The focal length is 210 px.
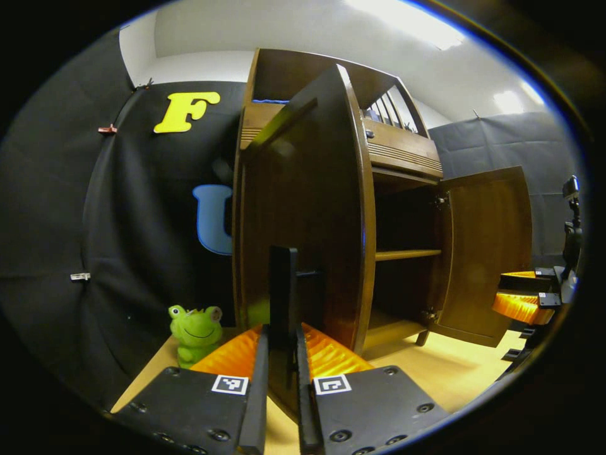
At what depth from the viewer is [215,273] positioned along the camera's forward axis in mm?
667

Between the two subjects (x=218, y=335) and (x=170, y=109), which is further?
(x=170, y=109)

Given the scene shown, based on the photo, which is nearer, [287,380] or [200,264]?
[287,380]

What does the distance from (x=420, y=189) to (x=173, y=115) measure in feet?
3.42

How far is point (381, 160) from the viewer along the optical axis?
415 millimetres

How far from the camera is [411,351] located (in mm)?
428

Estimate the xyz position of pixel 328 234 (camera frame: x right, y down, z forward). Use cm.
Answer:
(2.0, 0.6, 15.3)

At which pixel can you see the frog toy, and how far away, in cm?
[195, 332], 34.5 cm

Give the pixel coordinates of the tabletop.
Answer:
(445, 373)

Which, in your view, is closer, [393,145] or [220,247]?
[393,145]

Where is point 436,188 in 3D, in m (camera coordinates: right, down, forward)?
(0.399, -0.132, 0.495)

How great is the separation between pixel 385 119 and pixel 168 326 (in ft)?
4.49

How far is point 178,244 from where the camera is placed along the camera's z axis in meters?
0.63

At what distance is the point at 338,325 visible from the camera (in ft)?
0.44

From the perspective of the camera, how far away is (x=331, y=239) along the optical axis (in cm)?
15.0

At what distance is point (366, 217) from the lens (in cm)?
12.8

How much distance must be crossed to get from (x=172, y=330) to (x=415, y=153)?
777mm

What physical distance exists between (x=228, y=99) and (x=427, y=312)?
1241 mm

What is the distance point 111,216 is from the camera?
0.51m
